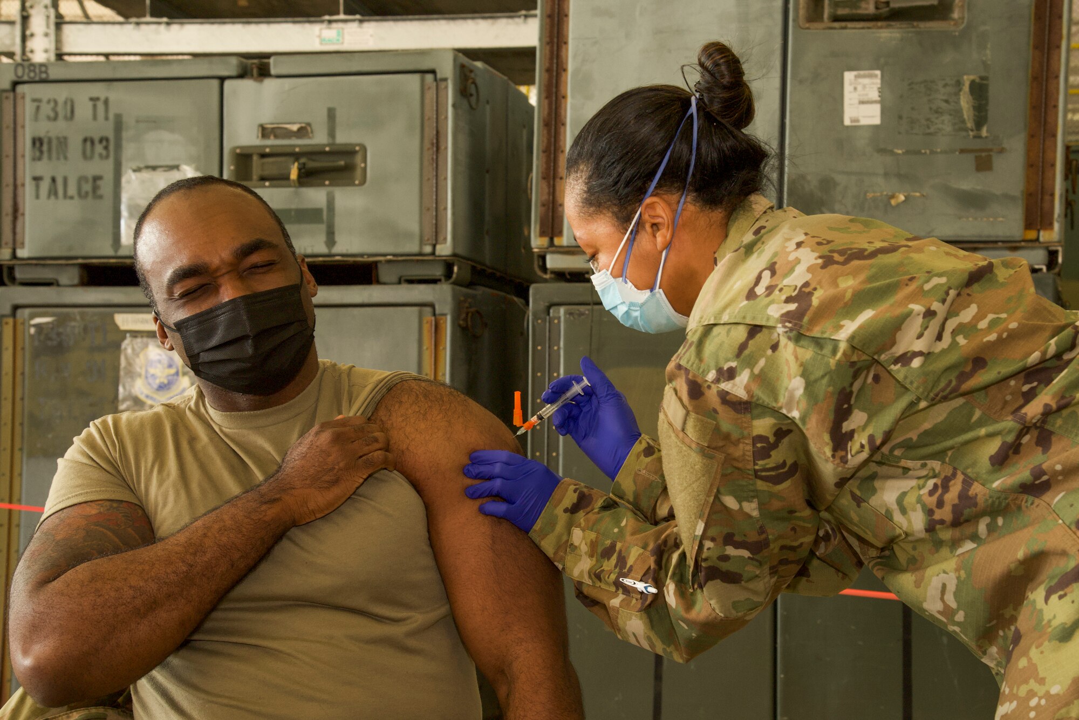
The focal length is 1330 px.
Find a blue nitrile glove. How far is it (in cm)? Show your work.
Pixel: (595, 418)
Edge pixels: (569, 375), (620, 468)
Apparent size = sqrt((620 - 569)**2 + (468 - 375)**2) = 106 px
Actual size ~ 14.2 cm
Depth = focal length * actual size / apparent size = 1330 * 14.2 / 106 = 178.2 cm
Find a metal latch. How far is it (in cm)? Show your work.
Pixel: (299, 165)
Edge pixels: (229, 166), (366, 165)
Apparent size = sqrt((366 - 229)**2 + (166 - 165)**2) = 137 px
Actual size ~ 23.4 cm
Depth = focal length * actual size / apparent size = 1330 * 23.4 / 137 = 227.2 cm
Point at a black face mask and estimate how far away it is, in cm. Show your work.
Pixel: (249, 341)
Edge pixels: (186, 354), (313, 328)
Apparent size = sqrt((313 - 186)**2 + (354 - 328)**2) = 130 px
Actual size ~ 14.7 cm
Depth = focal length * actual size / apparent size = 1330 * 14.7 / 130 = 150.4 cm
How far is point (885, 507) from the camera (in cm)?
133.7
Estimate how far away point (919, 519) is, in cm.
131.4
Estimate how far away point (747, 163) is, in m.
1.494
